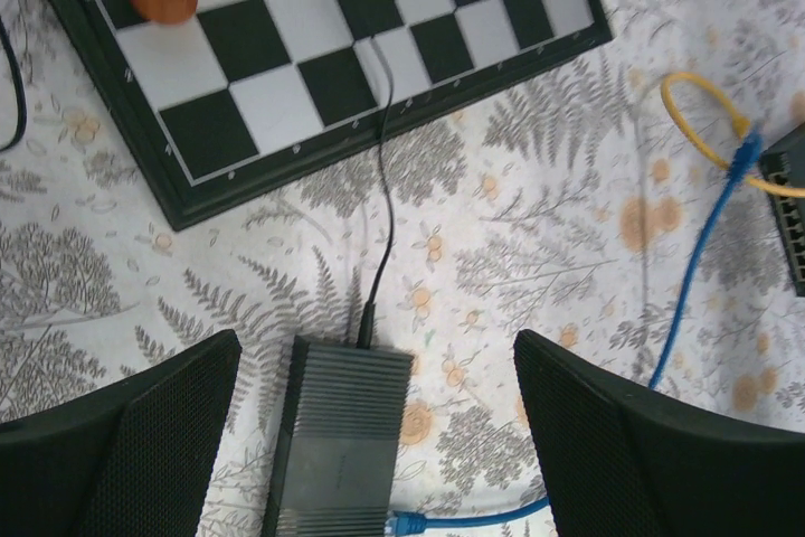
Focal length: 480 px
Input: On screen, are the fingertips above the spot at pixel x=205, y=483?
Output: Yes.
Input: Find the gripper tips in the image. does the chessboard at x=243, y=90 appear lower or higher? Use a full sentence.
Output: The chessboard at x=243, y=90 is higher in the image.
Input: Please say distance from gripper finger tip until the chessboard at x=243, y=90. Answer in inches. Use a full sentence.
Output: Distance from the claw tips to the chessboard at x=243, y=90 is estimated at 6 inches.
